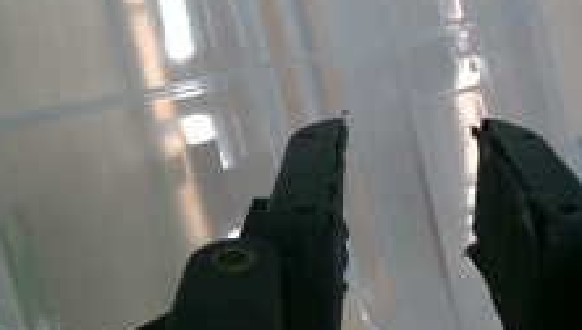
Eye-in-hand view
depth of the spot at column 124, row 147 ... 26.8 centimeters
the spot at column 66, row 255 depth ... 26.1 centimeters
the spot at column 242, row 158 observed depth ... 28.3 centimeters
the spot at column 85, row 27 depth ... 26.3 centimeters
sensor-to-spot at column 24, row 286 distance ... 25.7 centimeters
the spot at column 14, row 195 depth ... 25.7 centimeters
